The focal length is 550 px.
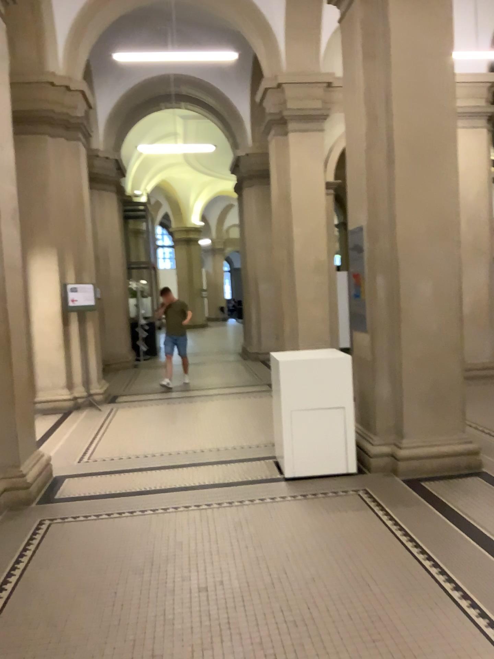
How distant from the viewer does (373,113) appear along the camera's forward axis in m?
4.57

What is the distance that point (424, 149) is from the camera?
14.6ft

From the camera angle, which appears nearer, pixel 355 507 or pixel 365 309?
pixel 355 507

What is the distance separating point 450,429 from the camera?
4.64 m

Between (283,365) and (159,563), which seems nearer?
(159,563)

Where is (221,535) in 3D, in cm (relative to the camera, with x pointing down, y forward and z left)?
(133, 355, 17)

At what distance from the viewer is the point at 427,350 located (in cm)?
453

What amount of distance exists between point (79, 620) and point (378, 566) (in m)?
1.58

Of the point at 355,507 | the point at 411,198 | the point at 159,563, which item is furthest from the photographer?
the point at 411,198

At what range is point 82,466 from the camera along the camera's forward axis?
185 inches

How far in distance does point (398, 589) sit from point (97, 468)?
9.06ft

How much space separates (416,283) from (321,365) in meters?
1.02

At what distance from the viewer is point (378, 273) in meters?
4.63

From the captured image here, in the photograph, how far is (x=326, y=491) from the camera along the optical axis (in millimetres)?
4230

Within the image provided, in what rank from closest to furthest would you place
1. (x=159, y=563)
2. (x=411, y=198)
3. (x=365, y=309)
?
(x=159, y=563) → (x=411, y=198) → (x=365, y=309)

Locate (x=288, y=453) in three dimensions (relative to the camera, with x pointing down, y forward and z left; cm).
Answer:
(103, 453, -33)

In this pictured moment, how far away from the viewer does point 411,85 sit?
14.6ft

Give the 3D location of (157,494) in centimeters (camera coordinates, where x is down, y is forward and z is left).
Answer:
(130, 432, 71)

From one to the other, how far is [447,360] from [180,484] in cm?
242

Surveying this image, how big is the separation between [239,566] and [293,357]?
1.82 meters

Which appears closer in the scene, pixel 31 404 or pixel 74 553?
pixel 74 553

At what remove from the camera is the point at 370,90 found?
460cm

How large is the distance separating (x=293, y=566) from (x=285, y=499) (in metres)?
1.01
